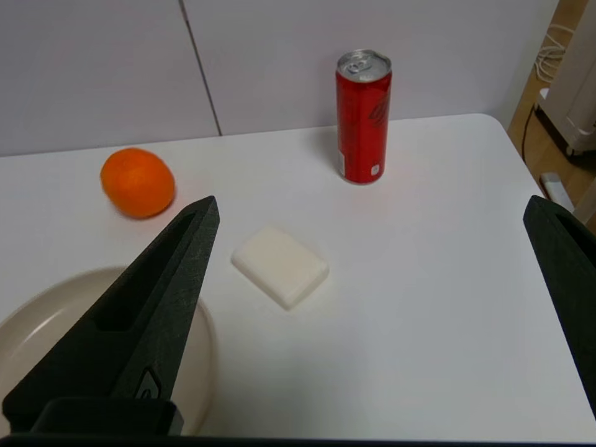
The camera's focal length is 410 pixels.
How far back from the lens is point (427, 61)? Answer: Maybe 49.4 cm.
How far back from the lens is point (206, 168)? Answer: Maybe 52.8 cm.
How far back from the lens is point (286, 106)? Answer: Maybe 53.4 cm.
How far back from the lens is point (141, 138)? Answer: Maybe 56.1 cm.
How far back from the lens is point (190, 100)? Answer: Maybe 51.9 cm.
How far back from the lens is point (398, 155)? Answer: Maybe 52.0 cm.
